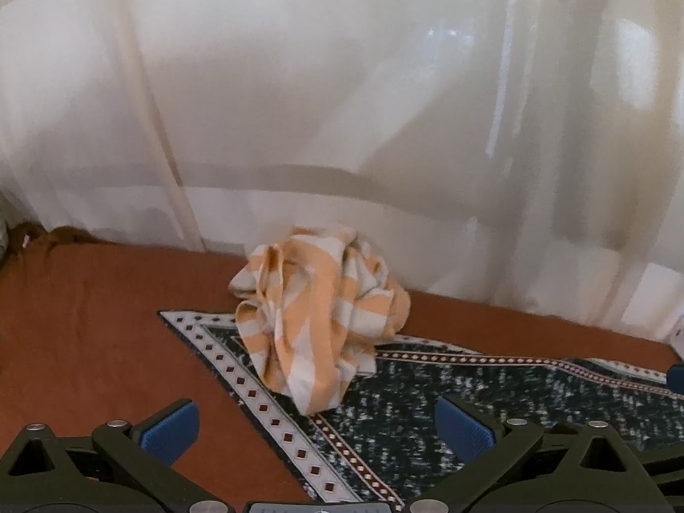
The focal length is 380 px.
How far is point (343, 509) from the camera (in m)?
0.061
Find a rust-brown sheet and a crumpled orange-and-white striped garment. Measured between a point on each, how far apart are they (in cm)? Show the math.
Rust-brown sheet: pixel (93, 312), depth ≈ 45.0 cm
Crumpled orange-and-white striped garment: pixel (321, 314), depth ≈ 34.6 cm
Difference across the image ≈ 30.7 cm
Depth difference = 45.0 - 34.6 = 10.4 cm
Total distance = √(difference across the image² + depth difference²) = √(30.7² + 10.4²) = 32.4 cm
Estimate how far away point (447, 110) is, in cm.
33.2
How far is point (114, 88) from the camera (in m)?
0.383
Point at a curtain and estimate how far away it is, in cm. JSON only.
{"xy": [304, 121], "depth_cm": 38.4}
